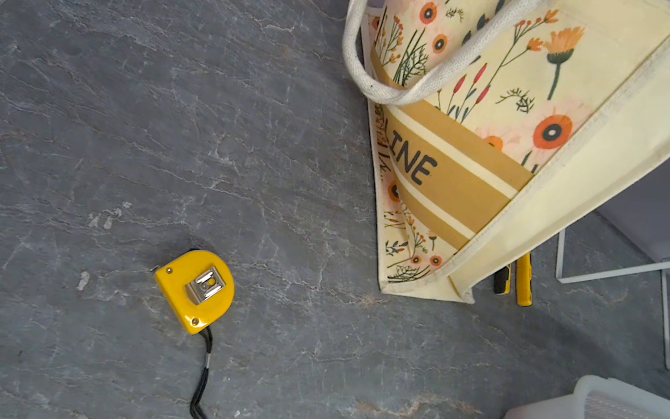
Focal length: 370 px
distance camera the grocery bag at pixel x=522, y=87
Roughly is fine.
32 centimetres
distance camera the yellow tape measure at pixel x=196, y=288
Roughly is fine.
29 centimetres
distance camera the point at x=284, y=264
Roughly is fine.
36 centimetres
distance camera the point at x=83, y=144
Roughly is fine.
30 centimetres
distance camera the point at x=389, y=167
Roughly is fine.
48 centimetres
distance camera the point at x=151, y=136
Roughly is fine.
33 centimetres
